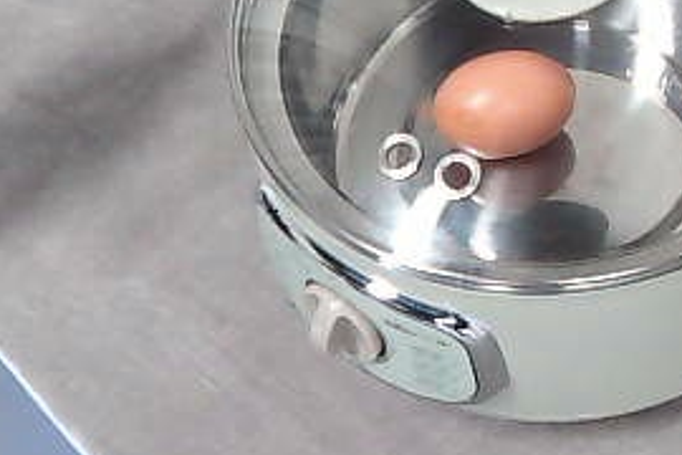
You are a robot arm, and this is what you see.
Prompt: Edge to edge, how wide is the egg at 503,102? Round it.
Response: 2 inches.

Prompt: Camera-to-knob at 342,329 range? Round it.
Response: 17 inches.

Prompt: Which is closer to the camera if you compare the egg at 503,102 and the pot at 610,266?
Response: The pot.

